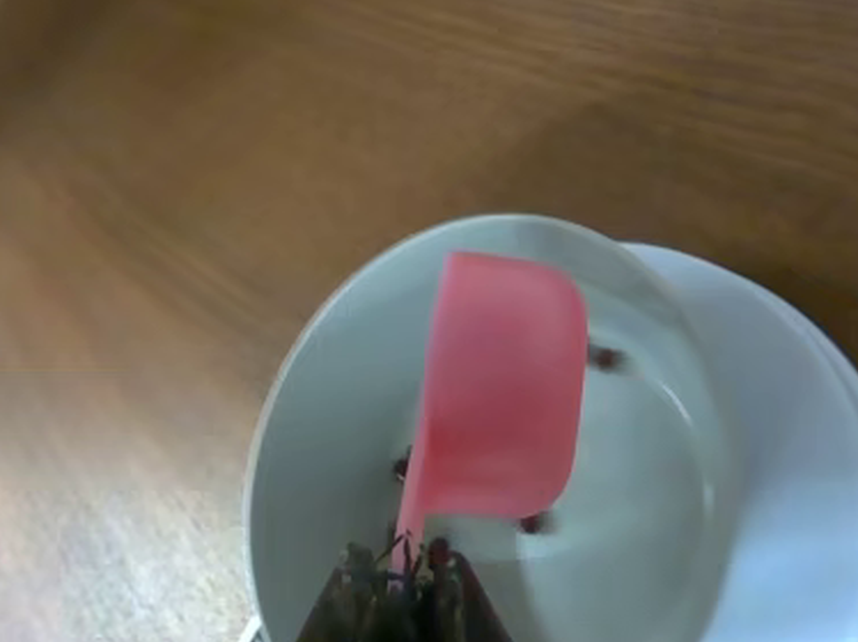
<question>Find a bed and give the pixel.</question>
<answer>I can't see the bed here.</answer>
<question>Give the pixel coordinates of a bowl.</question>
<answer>643,523</answer>
